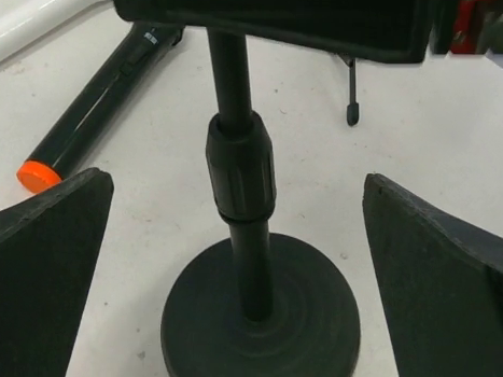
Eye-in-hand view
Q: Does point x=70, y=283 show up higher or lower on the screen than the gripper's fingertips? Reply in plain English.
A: Point x=70, y=283 is lower in the photo.
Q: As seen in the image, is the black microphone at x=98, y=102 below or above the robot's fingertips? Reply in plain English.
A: The black microphone at x=98, y=102 appears above the robot's fingertips in the image.
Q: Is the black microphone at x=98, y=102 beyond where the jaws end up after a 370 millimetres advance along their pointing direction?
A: No.
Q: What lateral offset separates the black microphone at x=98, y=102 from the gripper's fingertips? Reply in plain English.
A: Lining my fingers up with the black microphone at x=98, y=102 takes a sideways move of 122 millimetres to the left.
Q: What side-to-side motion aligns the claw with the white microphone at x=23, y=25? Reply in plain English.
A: The TCP must translate sideways to align with the white microphone at x=23, y=25, by 206 millimetres to the left.
